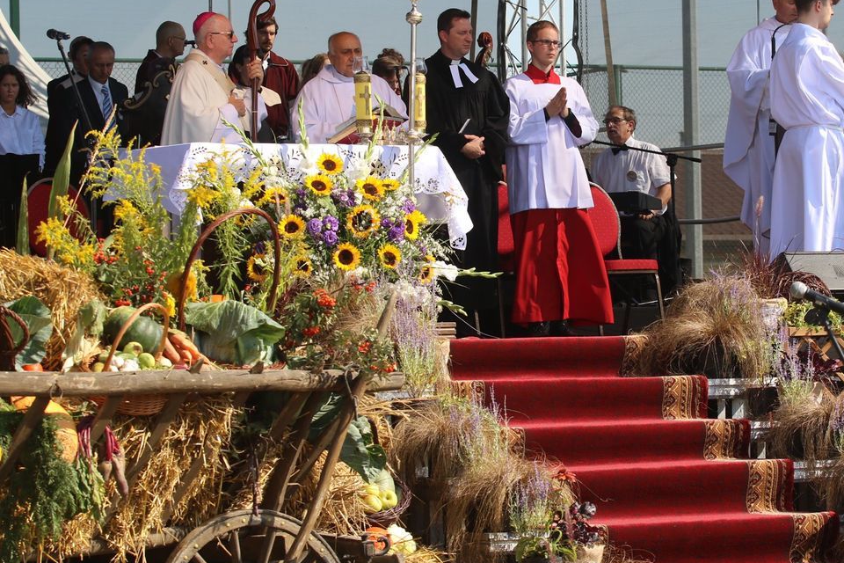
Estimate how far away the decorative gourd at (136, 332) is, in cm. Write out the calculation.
Opposite edges: (103, 323), (162, 333)
Real span ≈ 22.2 cm
Span in the image = sqrt((162 - 103)^2 + (333 - 323)^2) = 60 px
Focal length ≈ 2920 px
Depth = focal length * real span / span in the image = 2920 * 22.2 / 60 = 1080.4 cm
